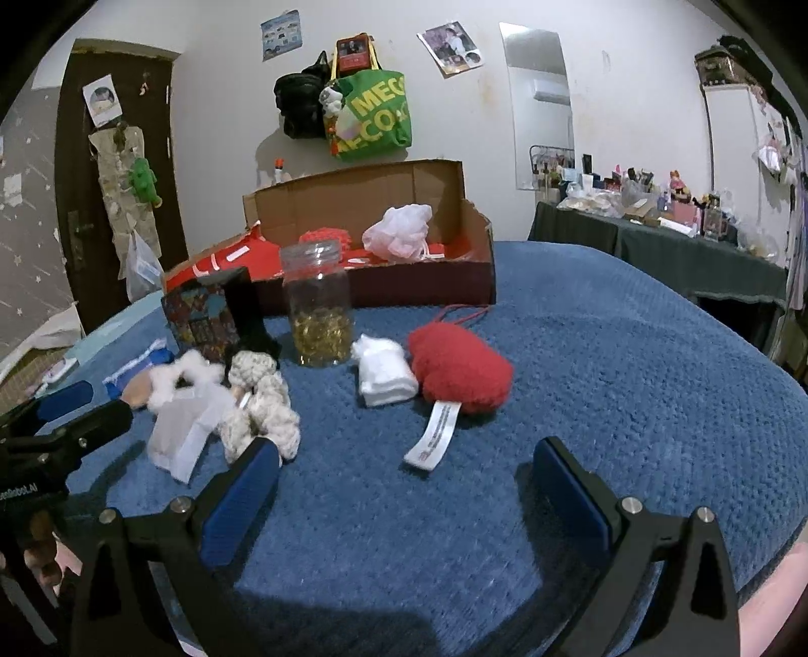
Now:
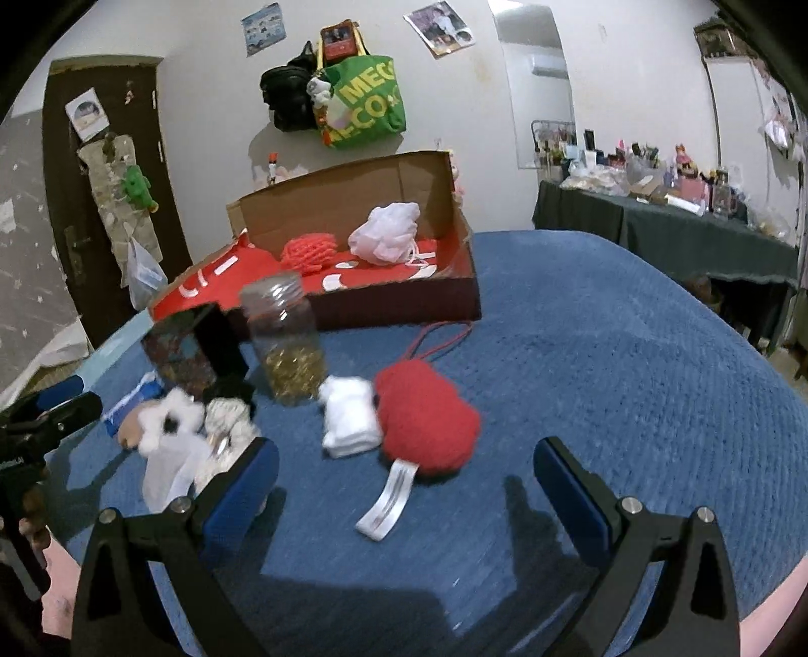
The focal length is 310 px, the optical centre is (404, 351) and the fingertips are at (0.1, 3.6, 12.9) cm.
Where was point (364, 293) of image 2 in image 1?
[390, 271]
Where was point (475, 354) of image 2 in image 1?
[494, 330]
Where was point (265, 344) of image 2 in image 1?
[297, 305]
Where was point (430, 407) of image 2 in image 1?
[469, 350]
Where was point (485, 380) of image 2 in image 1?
[506, 348]
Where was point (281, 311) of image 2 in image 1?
[318, 270]
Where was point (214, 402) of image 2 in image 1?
[241, 354]
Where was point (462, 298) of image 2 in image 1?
[479, 282]
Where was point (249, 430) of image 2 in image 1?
[278, 381]
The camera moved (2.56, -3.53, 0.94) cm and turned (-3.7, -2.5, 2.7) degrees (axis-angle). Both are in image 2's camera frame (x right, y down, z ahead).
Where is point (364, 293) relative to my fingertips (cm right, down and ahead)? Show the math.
Match in image 1: (390, 271)
Lens distortion: small
With the camera's turn undone = (390, 271) rotated by (3.7, 2.5, -2.7) degrees = (399, 250)
Disparity in y = 250 - 293 = -43 px
Pixels from centre = 250 - 351 = -101 px
Depth = (focal length * move down - pixels from centre * move ahead) / disparity = (310 * (-3.53) - (-101) * 0.94) / (-43) = (-1094.3 - (-94.94)) / (-43) = -999.36 / (-43) = 23.2 cm
Right of the camera = (x - centre x) * depth / focal length = (364 - 404) * 23.2 / 310 = -3.0 cm
Down from the camera = (y - centre y) * depth / focal length = (293 - 351) * 23.2 / 310 = -4.3 cm
Offset = (right, down, depth) - fingertips = (-3.0, -4.3, 23.2) - (0.1, 3.6, 12.9) = (-3.1, -7.9, 10.3) cm
Between the fingers? no
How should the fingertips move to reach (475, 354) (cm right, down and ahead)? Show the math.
Match in image 1: (494, 330)
Lens distortion: small
With the camera's turn undone = (494, 330) rotated by (3.7, 2.5, -2.7) degrees = (508, 305)
Disparity in y = 305 - 354 = -49 px
Pixels from centre = 305 - 351 = -46 px
Depth = (focal length * move down - pixels from centre * move ahead) / disparity = (310 * (-3.53) - (-46) * 0.94) / (-49) = (-1094.3 - (-43.24)) / (-49) = -1051.06 / (-49) = 21.5 cm
Right of the camera = (x - centre x) * depth / focal length = (475 - 404) * 21.5 / 310 = 4.9 cm
Down from the camera = (y - centre y) * depth / focal length = (354 - 351) * 21.5 / 310 = 0.2 cm
Offset = (right, down, depth) - fingertips = (4.9, 0.2, 21.5) - (0.1, 3.6, 12.9) = (4.8, -3.4, 8.6) cm
Between the fingers? no
